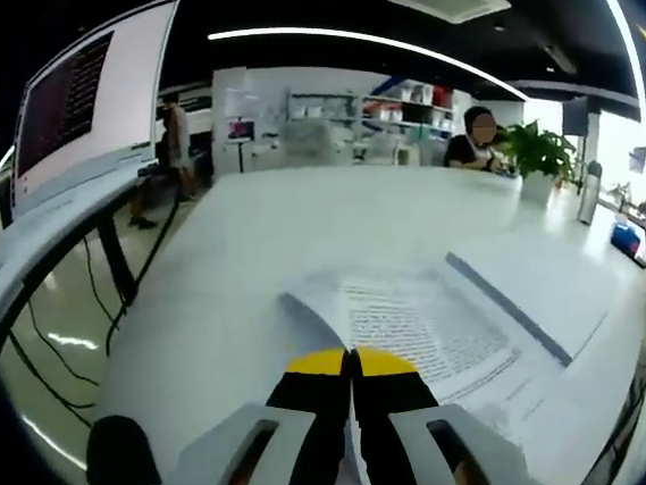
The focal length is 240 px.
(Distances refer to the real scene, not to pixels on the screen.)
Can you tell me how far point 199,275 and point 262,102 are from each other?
5.021 metres

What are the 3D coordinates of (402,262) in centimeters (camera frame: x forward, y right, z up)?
(30.2, 10.4, -2.7)

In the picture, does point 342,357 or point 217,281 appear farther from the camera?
point 217,281

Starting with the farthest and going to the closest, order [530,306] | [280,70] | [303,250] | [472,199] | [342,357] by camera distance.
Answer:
[280,70] → [472,199] → [303,250] → [530,306] → [342,357]

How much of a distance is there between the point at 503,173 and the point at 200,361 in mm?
1849

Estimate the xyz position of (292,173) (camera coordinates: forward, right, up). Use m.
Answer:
(0.956, -0.129, 0.283)

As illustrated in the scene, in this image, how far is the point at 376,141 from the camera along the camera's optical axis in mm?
2812

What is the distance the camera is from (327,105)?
14.724ft

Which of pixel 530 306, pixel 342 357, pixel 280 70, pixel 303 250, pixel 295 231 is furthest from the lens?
pixel 280 70

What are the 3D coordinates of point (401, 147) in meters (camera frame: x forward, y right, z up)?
(2.827, 0.989, 1.246)

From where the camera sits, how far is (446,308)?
0.215m

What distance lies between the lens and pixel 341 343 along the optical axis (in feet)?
0.625

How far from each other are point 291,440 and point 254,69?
5.498 m

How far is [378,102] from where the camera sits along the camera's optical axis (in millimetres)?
4656

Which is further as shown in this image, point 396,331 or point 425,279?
point 425,279

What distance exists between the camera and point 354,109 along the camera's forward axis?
4.644m

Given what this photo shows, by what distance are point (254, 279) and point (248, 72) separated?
17.435 ft

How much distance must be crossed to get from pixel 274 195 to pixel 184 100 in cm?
535.2

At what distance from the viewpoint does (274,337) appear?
196mm

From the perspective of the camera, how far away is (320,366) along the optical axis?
3.51 inches

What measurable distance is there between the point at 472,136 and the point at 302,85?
409.1 centimetres

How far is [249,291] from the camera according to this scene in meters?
0.258

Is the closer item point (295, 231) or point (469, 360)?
point (469, 360)
